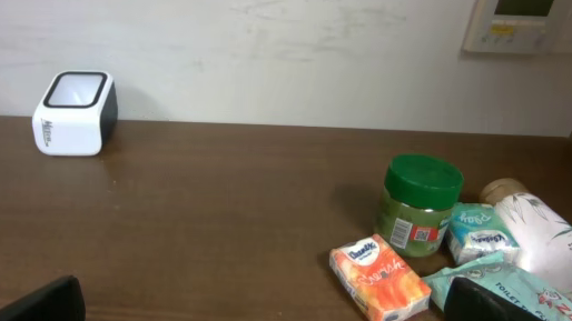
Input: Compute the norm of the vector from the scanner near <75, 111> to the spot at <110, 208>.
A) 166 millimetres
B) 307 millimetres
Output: A
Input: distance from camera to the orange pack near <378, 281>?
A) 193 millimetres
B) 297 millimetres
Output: B
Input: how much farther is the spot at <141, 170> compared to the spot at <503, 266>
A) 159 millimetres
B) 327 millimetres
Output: A
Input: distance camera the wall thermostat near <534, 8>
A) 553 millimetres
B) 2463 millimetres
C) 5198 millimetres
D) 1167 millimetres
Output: A
